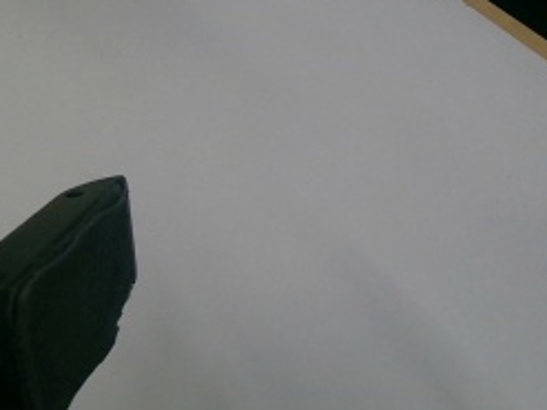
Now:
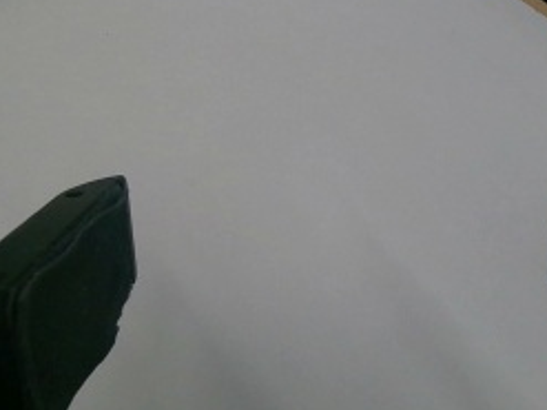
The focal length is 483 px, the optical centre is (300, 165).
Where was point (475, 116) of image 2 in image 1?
[393, 106]
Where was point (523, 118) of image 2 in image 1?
[442, 107]
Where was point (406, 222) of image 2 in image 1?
[311, 207]
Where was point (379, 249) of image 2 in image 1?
[281, 232]
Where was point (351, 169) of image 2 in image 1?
[261, 158]
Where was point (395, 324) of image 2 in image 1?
[288, 301]
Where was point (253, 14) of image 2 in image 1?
[178, 13]
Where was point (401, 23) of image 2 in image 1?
[330, 19]
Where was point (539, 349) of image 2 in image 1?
[429, 320]
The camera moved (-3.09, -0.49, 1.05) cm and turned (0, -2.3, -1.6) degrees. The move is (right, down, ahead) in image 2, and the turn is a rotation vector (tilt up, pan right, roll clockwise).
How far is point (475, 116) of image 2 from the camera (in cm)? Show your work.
Match in image 1: (393, 106)
Lens distortion: small
Without the rotation = (393, 106) rotated by (0, 2.3, 1.6) degrees = (415, 108)
Parallax in x = 415 − 475 = -60 px
Pixels from centre = 415 − 300 = 115 px
Depth = (focal length × move right − pixels from centre × move ahead) ÷ parallax = (483 × (-3.09) − 115 × 1.05) ÷ (-60) = (-1492.47 − 120.75) ÷ (-60) = -1613.22 ÷ (-60) = 26.9 cm
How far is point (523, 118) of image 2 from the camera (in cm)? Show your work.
Match in image 1: (442, 107)
Lens distortion: small
Without the rotation = (442, 107) rotated by (0, 2.3, 1.6) degrees = (465, 111)
Parallax in x = 465 − 523 = -58 px
Pixels from centre = 465 − 300 = 165 px
Depth = (focal length × move right − pixels from centre × move ahead) ÷ parallax = (483 × (-3.09) − 165 × 1.05) ÷ (-58) = (-1492.47 − 173.25) ÷ (-58) = -1665.72 ÷ (-58) = 28.7 cm
